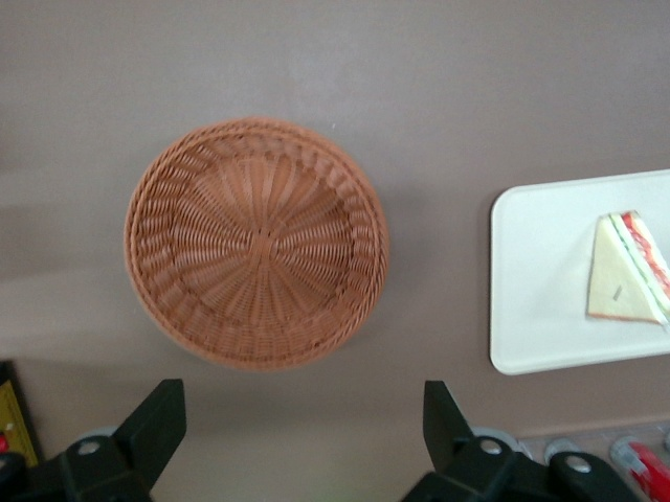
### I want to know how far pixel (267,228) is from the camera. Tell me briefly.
Pixel (267,228) lies at roughly 19.1 inches from the camera.

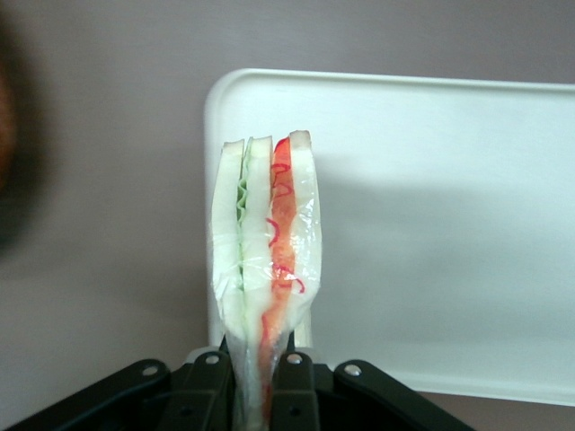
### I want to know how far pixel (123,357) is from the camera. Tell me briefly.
Pixel (123,357) lies at roughly 13.7 inches from the camera.

